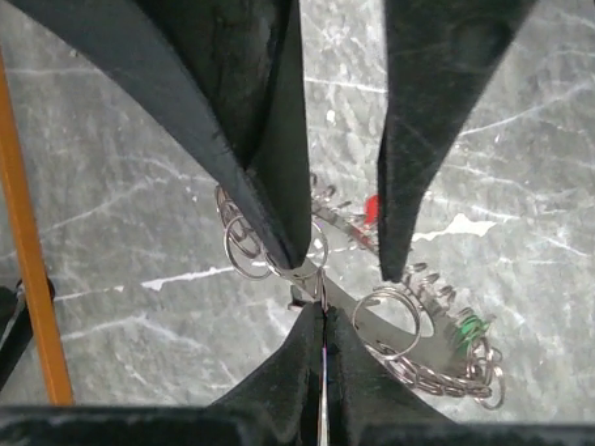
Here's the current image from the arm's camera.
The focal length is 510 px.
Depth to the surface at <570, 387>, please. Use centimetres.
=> 41.4 cm.
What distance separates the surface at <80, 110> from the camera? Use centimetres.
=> 50.1 cm.
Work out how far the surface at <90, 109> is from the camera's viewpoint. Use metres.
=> 0.498 m.
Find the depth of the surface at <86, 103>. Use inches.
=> 19.6 in.
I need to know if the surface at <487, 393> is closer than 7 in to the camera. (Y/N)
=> N.
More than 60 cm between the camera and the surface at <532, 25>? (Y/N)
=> N.
